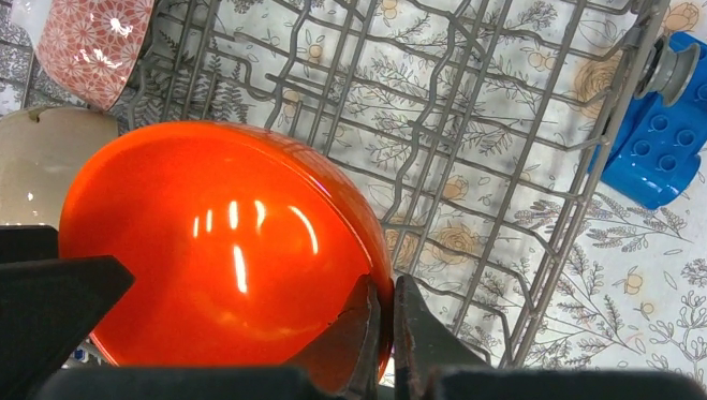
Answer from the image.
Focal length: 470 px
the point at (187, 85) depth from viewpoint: 36 cm
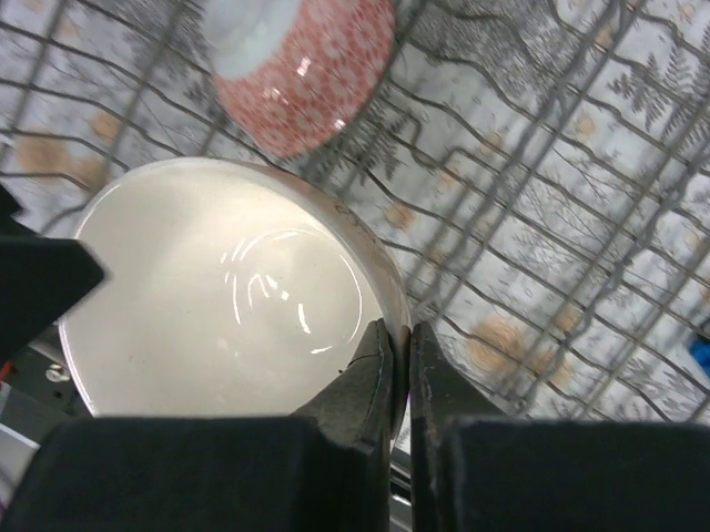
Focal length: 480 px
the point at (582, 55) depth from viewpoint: 29 cm
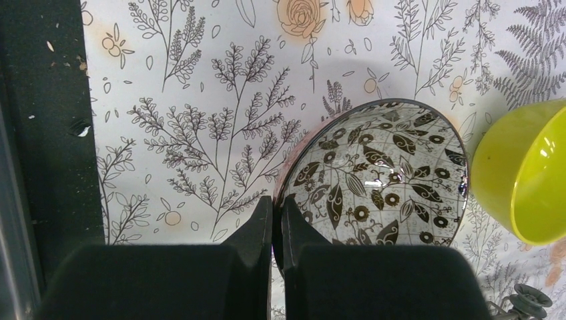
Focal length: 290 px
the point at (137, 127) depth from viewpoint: 15 cm
